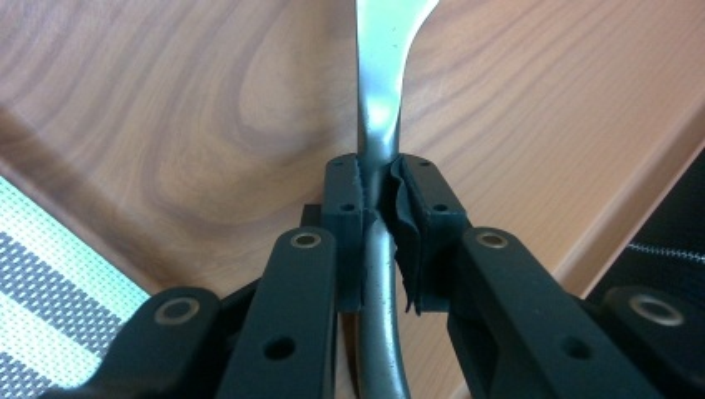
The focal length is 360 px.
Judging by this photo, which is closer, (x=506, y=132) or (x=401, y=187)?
(x=401, y=187)

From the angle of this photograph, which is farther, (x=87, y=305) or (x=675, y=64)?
(x=675, y=64)

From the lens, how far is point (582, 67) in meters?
0.155

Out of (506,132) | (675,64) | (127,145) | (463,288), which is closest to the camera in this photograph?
(463,288)

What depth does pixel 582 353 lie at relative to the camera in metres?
0.049

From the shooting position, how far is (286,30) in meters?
0.108

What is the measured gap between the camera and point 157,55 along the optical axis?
0.096 m

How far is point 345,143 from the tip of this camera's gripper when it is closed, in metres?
0.025

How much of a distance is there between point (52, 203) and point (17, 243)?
0.017 metres

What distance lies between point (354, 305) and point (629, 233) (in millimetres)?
149

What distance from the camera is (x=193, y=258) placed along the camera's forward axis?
0.346 feet

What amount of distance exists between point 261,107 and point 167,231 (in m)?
0.045

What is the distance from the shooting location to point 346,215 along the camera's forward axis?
75 mm

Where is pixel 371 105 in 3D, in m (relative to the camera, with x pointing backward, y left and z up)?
(-0.094, -0.005, 0.024)

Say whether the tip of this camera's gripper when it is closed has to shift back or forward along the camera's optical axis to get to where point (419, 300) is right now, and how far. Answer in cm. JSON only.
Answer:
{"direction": "back", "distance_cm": 2.9}

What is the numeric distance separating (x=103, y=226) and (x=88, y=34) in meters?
0.049

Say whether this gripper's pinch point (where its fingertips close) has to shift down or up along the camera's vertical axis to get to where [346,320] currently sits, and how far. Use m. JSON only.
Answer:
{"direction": "down", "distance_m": 0.036}

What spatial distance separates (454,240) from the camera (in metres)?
0.077

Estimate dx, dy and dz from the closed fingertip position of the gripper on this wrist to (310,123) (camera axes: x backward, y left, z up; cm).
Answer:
(-0.3, 2.3, 2.6)

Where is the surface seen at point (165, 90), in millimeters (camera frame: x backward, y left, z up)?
(-98, 51, 30)

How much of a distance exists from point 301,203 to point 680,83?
202mm

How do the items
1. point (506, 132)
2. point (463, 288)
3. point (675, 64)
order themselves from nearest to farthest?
1. point (463, 288)
2. point (506, 132)
3. point (675, 64)

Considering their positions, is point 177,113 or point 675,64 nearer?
point 177,113

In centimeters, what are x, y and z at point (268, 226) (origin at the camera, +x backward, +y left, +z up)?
(-11.3, 2.6, -0.8)

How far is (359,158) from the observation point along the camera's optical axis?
0.098 meters

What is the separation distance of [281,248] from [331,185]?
0.022 metres

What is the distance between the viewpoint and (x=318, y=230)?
0.245 feet
